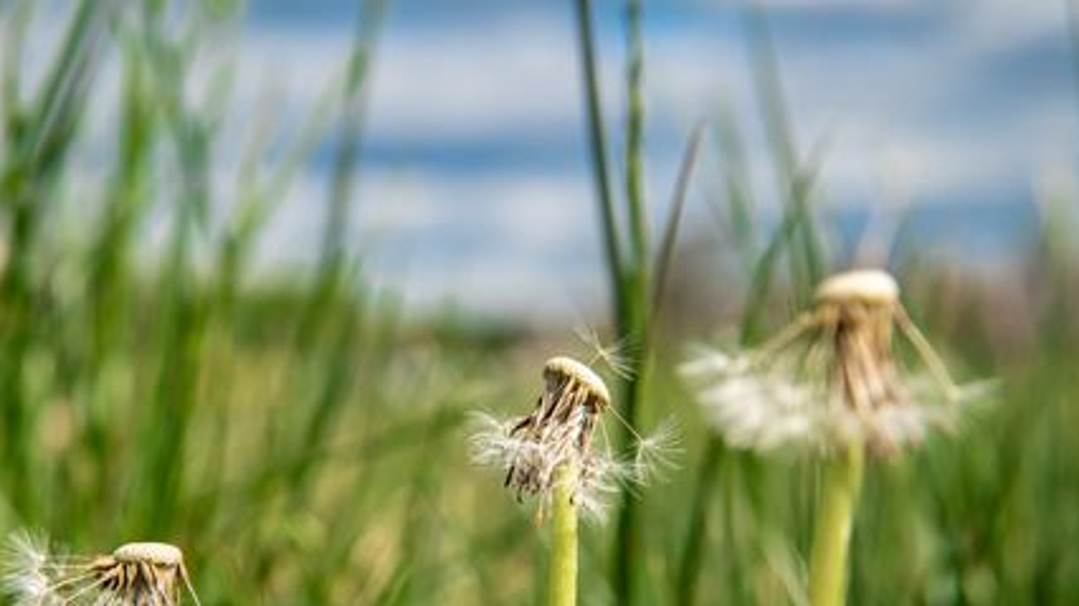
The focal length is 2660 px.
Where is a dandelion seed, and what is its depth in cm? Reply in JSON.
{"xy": [834, 379], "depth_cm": 32.0}
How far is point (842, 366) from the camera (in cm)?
32.0
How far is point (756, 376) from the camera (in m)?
0.349
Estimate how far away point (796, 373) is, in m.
0.336
